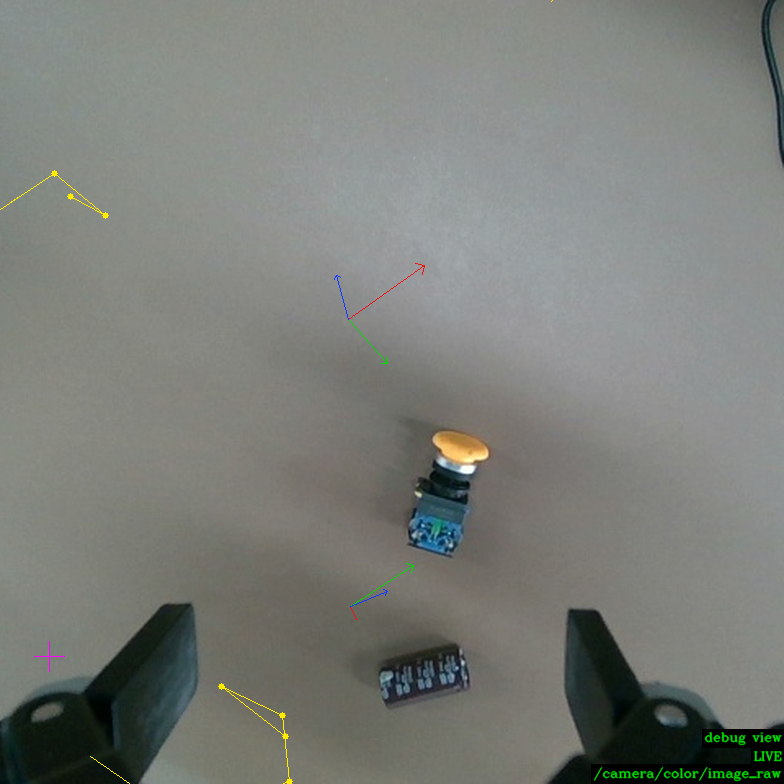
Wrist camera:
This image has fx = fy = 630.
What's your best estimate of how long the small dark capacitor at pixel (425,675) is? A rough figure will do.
about 6 centimetres

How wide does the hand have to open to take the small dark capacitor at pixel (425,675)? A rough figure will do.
about 3 centimetres

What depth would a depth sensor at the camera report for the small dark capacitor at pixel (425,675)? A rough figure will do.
about 45 centimetres

